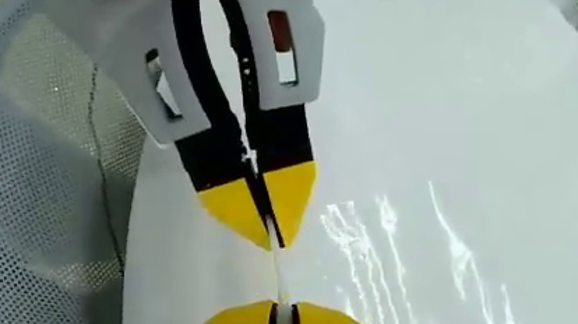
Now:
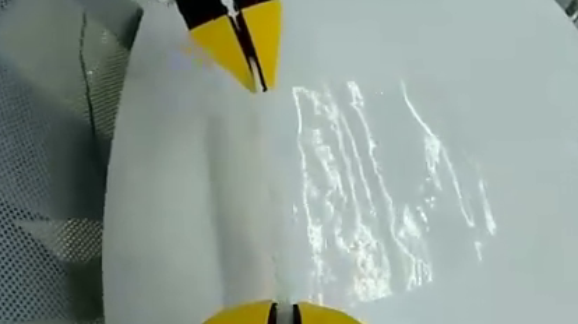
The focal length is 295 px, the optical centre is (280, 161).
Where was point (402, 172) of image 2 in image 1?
[424, 288]
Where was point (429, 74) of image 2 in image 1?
[465, 167]
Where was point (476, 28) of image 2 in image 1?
[514, 97]
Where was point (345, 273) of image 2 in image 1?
out of view
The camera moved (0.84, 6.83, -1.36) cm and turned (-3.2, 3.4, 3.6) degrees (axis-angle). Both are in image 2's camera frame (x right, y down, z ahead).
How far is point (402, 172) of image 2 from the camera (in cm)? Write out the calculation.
Match in image 1: (424, 288)
Lens distortion: too large to triangulate
Estimated depth ≈ 20.9 cm
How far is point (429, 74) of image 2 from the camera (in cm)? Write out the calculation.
Match in image 1: (465, 167)
Lens distortion: too large to triangulate
Estimated depth ≈ 25.9 cm
